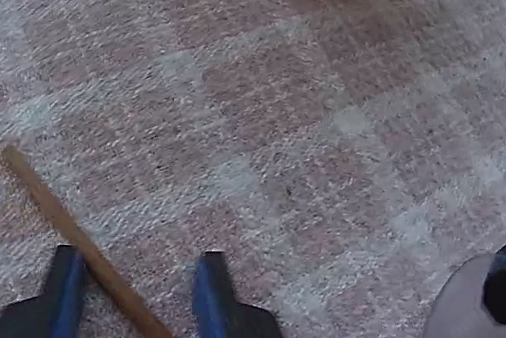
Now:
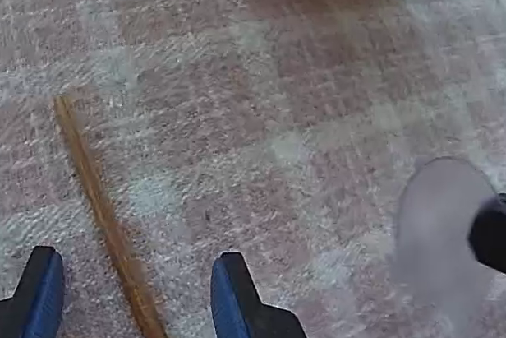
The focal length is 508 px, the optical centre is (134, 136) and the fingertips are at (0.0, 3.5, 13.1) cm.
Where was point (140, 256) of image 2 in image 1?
[232, 234]
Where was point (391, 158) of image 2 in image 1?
[446, 119]
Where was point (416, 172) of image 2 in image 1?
[471, 128]
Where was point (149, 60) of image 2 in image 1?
[210, 60]
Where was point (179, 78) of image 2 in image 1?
[240, 72]
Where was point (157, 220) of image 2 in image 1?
[242, 199]
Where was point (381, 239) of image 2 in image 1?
[451, 194]
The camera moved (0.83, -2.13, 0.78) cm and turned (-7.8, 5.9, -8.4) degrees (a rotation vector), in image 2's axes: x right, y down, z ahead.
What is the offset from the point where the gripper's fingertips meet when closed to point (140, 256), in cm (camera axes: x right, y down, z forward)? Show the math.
Match in image 1: (232, 234)
Lens distortion: small
With the camera's turn undone = (232, 234) rotated by (7.8, -5.9, 8.4) degrees = (168, 172)
Disparity in y = 172 − 256 = -84 px
Pixels from centre = 172 − 136 = 36 px
Depth = (focal length × move down − pixels from centre × move ahead) / disparity = (508 × (-2.13) − 36 × 0.78) / (-84) = (-1082.04 − 28.08) / (-84) = -1110.12 / (-84) = 13.2 cm
Right of the camera = (x − centre x) × depth / focal length = (140 − 134) × 13.2 / 508 = 0.2 cm
Down from the camera = (y − centre y) × depth / focal length = (256 − 136) × 13.2 / 508 = 3.1 cm
From the fingertips = (right, down, depth) − fingertips = (0.2, 3.1, 13.2) − (0.0, 3.5, 13.1) = (0.2, -0.4, 0.1) cm
Is that point where the fingertips would close? yes
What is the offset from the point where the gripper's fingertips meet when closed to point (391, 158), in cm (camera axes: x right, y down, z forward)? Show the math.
Match in image 1: (446, 119)
Lens distortion: large, but it mostly cancels out here
With the camera's turn undone = (446, 119) rotated by (7.8, -5.9, 8.4) degrees = (384, 92)
Disparity in y = 92 − 158 = -66 px
Pixels from centre = 92 − 136 = -44 px
Depth = (focal length × move down − pixels from centre × move ahead) / disparity = (508 × (-2.13) − (-44) × 0.78) / (-66) = (-1082.04 − (-34.32)) / (-66) = -1047.72 / (-66) = 15.9 cm
Right of the camera ≈ 8.9 cm
Down from the camera ≈ 0.7 cm
From the fingertips = (right, down, depth) − fingertips = (8.9, 0.7, 15.9) − (0.0, 3.5, 13.1) = (8.9, -2.8, 2.8) cm
Is that point where the fingertips would close? no
